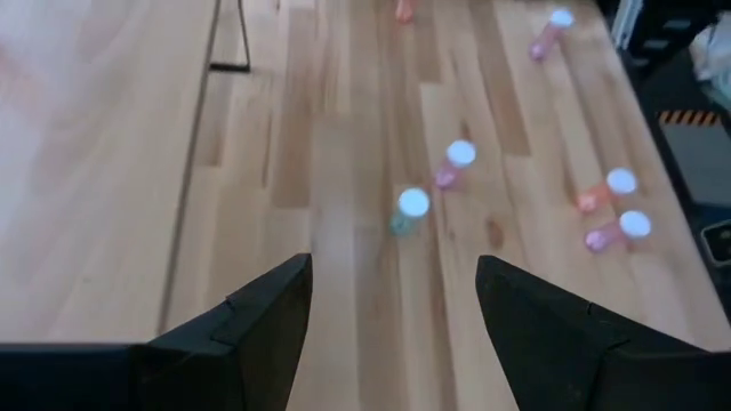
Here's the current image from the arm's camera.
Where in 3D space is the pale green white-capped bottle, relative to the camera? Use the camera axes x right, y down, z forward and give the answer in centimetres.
3.8, 0.1, 32.0
